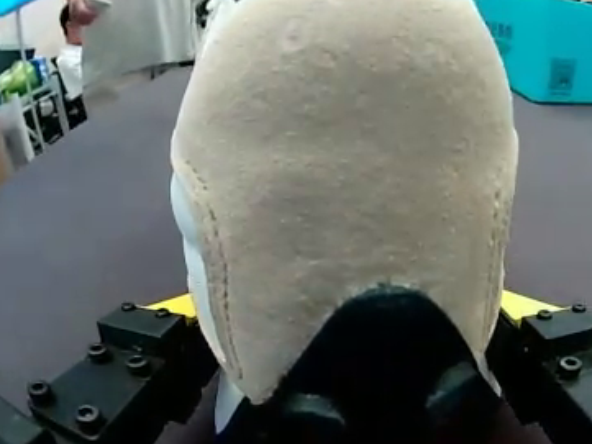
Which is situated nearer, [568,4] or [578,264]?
[578,264]

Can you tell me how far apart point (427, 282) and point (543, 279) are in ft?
0.380

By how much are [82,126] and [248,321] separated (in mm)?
503

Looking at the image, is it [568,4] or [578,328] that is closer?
[578,328]

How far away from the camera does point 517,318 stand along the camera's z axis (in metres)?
0.077

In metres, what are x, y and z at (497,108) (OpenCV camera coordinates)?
(0.039, -0.021, 0.056)

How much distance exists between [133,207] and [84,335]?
114 millimetres

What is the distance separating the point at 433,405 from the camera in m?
0.064

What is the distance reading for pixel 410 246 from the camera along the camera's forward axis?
5.9 centimetres

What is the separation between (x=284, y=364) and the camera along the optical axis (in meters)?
0.068

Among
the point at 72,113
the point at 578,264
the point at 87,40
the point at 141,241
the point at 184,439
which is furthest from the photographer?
the point at 72,113

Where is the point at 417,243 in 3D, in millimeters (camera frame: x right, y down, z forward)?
(21, 4, 59)

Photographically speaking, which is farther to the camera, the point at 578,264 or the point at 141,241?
the point at 141,241

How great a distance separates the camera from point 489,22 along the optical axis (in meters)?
0.401

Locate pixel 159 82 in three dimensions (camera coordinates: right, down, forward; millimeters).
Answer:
(-289, -269, 628)

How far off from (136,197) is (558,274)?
0.272 metres

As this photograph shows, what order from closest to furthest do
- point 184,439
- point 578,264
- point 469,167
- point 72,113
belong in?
point 469,167, point 184,439, point 578,264, point 72,113

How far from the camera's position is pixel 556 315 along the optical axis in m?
0.067

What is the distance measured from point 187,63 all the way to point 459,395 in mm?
885

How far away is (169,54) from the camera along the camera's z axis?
2.760 feet

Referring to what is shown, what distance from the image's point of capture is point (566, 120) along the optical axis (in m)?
0.280

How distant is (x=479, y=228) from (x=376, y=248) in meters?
0.021

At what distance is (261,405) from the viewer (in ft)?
0.236
